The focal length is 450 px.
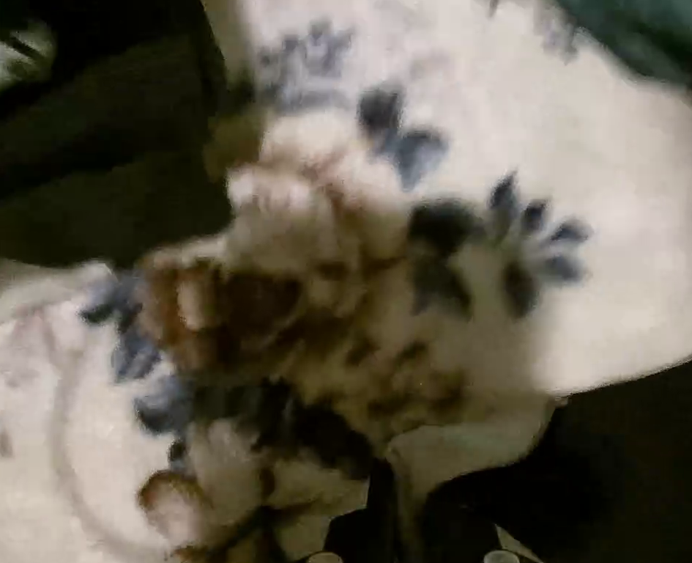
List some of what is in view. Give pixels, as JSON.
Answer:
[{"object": "black cloth", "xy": [37, 152]}]

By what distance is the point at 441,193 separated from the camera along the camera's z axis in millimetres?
132

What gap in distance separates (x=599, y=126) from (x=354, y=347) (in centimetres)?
12.3

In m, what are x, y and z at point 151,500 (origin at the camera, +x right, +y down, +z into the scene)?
(-0.054, 0.055, 0.101)

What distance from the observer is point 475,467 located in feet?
0.35

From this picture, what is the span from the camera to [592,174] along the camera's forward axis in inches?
5.37

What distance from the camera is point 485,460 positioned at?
10.8cm

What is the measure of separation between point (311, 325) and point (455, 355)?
40 millimetres

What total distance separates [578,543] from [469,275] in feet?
0.28

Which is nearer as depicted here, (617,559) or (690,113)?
(617,559)

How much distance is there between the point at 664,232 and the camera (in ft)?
0.43

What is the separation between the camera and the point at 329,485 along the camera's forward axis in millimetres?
105

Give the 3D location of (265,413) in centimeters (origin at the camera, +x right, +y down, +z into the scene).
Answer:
(-2.1, 3.3, 11.1)

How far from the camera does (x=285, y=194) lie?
0.13 meters

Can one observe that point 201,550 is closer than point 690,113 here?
Yes

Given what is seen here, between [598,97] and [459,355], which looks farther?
[598,97]

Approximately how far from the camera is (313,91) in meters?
0.14

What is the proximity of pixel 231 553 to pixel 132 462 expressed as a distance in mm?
36
